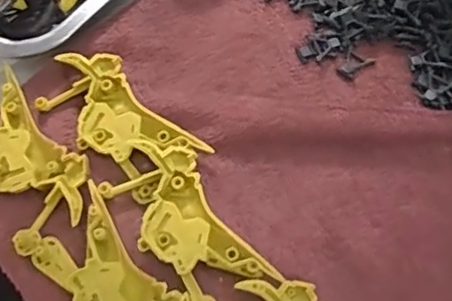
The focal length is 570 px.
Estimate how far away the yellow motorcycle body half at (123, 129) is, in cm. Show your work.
Opposite edges: (67, 52), (191, 174)
True size ≈ 10.0 cm
Size in the image = √((191 − 67)² + (174 − 52)²) = 174 px
Depth = focal length × true size ÷ size in the image = 570 × 10.0 ÷ 174 = 32.8 cm
